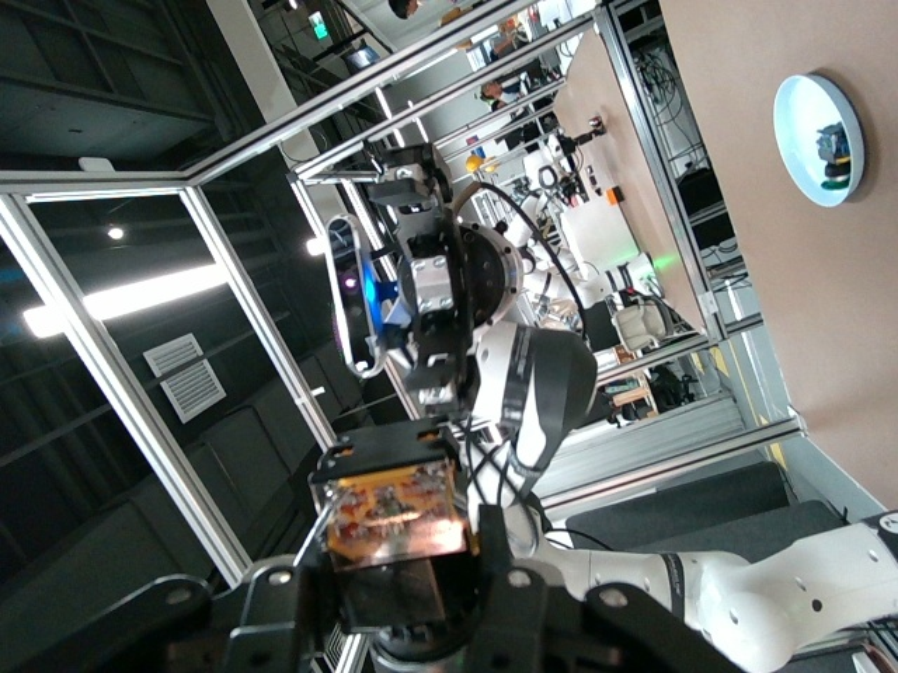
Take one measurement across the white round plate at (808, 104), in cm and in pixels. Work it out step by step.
Actual size ≈ 17.9 cm
Edges: (799, 77), (840, 202)
Size in the image = √((840 − 799)² + (202 − 77)²) = 132 px
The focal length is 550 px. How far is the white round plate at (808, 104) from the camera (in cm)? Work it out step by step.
Depth = focal length × actual size / size in the image = 550 × 17.9 / 132 = 74.6 cm
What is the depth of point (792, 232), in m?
0.953
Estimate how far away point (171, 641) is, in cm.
10.0
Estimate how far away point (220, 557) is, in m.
1.016
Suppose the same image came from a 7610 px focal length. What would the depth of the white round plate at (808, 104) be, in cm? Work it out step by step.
Depth = focal length × actual size / size in the image = 7610 × 17.9 / 132 = 1032.0 cm
